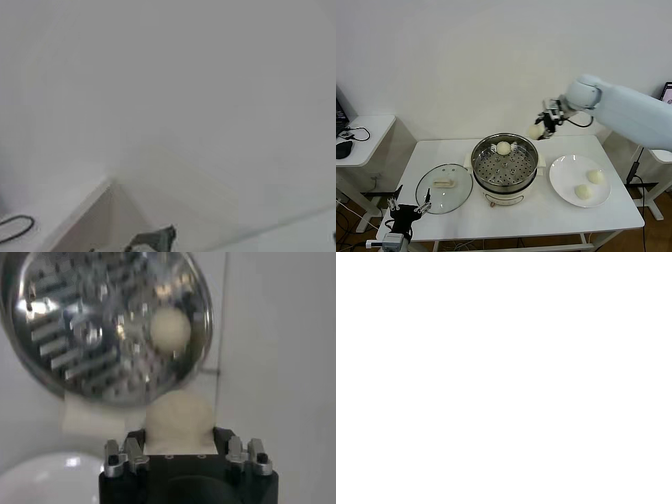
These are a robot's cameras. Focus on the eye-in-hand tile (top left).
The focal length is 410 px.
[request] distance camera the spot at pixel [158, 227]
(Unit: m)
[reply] 0.777 meters
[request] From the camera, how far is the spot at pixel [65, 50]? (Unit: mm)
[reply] 740 millimeters
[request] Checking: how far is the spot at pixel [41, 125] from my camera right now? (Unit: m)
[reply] 0.785 meters
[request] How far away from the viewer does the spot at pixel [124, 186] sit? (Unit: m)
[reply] 0.774 meters
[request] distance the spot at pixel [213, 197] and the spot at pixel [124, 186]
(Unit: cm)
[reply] 16.6 centimeters
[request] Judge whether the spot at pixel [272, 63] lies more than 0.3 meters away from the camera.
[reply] yes
